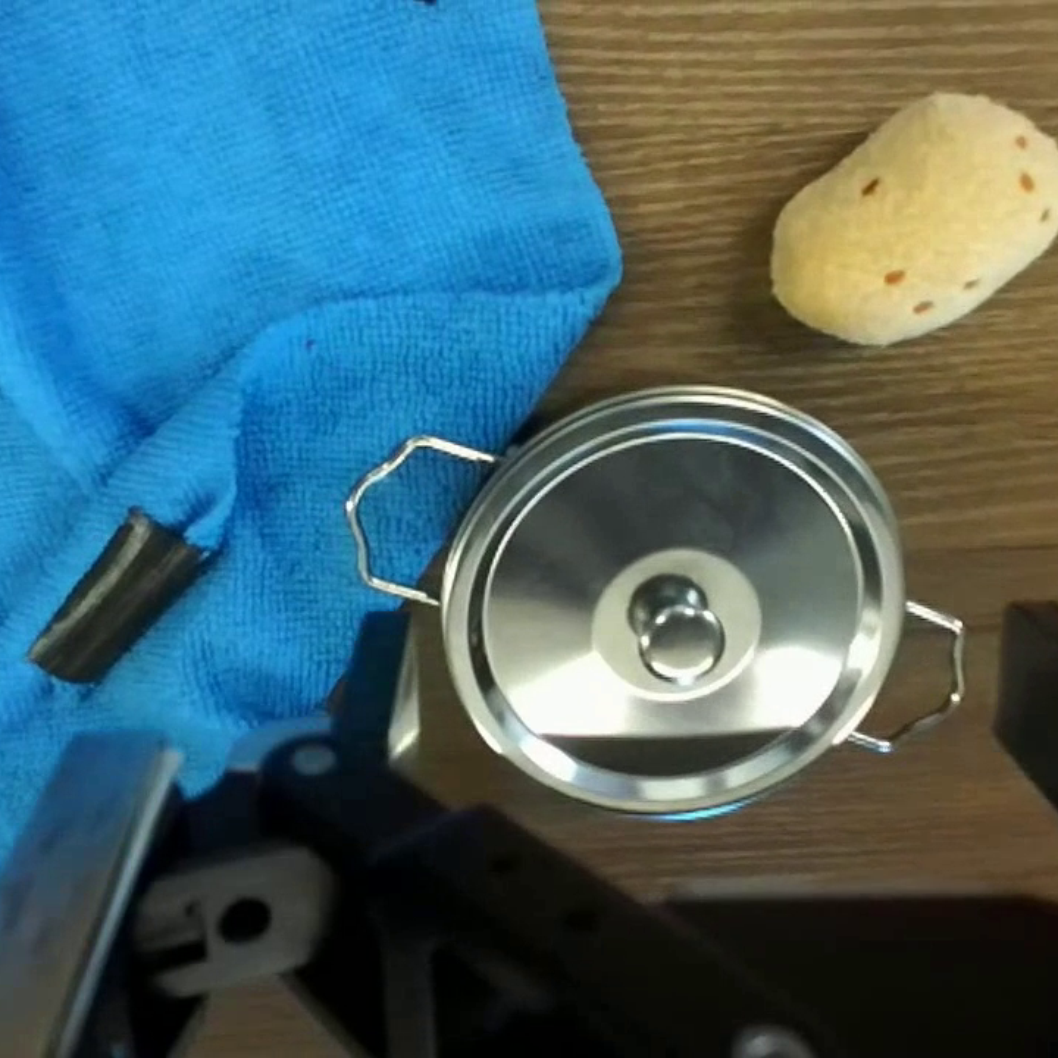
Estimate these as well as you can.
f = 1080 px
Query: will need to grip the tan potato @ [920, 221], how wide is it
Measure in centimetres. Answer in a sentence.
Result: A grasp on the tan potato @ [920, 221] requires a jaw opening of about 3.9 cm.
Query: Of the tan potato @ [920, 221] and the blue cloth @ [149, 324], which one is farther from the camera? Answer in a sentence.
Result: Of the blue cloth @ [149, 324] and the tan potato @ [920, 221], the more distant from the viewpoint is the blue cloth.
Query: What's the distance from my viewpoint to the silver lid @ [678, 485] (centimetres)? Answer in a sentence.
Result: The camera sees the silver lid @ [678, 485] at a depth of 22.6 cm.
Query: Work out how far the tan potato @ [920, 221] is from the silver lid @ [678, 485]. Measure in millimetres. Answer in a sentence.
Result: Measured point to point, the tan potato @ [920, 221] and the silver lid @ [678, 485] are 69 mm apart.
